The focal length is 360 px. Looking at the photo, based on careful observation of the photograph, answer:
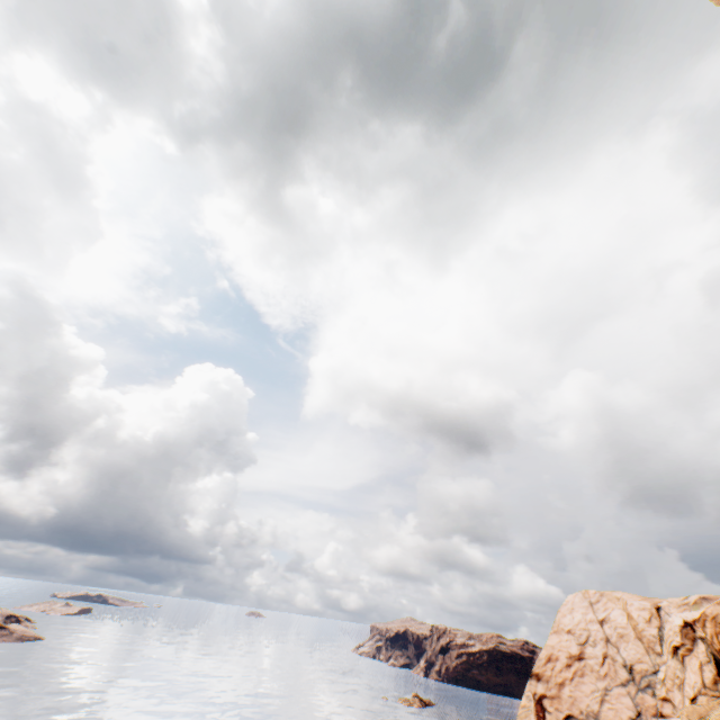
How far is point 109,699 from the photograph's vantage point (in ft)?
207

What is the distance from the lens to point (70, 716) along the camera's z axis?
2120 inches

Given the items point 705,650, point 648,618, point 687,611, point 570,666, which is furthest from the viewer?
point 570,666

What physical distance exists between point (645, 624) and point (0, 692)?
113798 mm

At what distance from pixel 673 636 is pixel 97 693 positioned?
98295 mm

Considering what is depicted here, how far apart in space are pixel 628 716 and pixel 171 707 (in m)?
80.0

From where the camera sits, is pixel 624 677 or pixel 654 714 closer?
pixel 654 714

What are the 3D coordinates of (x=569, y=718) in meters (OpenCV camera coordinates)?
(40.21, 68.68, 69.00)

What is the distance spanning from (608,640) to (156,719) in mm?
84471

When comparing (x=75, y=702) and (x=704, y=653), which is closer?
(x=704, y=653)

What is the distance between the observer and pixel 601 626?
76188 mm

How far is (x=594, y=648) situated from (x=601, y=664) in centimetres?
289

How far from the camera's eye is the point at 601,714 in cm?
6562

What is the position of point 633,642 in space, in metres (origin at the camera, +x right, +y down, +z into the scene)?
(52.55, 54.28, 69.06)

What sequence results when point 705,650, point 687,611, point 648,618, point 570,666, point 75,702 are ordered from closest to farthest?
point 705,650 < point 75,702 < point 687,611 < point 648,618 < point 570,666

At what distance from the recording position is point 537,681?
2992 inches

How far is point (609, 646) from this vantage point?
238 ft

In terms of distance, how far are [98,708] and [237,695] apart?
2753 centimetres

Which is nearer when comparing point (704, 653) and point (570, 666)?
point (704, 653)

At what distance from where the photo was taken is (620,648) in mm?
70750

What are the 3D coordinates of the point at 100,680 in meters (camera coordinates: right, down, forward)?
(-52.54, 64.85, 72.94)

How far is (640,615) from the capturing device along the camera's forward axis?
69.9m

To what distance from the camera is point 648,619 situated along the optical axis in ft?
225
